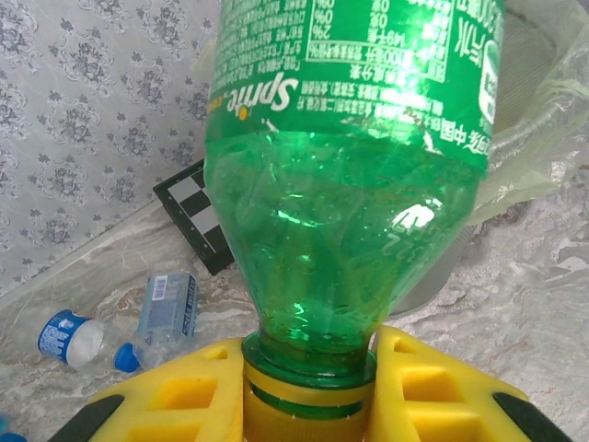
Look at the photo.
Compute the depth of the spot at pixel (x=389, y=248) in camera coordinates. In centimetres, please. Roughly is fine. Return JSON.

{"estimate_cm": 6}

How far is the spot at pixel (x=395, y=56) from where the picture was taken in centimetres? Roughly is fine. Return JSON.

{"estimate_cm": 5}

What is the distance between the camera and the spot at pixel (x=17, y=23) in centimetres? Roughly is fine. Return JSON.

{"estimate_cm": 40}

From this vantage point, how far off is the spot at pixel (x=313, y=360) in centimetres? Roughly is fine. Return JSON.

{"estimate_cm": 7}

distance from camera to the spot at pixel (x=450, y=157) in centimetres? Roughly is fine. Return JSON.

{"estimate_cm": 6}

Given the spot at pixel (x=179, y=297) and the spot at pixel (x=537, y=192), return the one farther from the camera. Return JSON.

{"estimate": "spot at pixel (x=179, y=297)"}

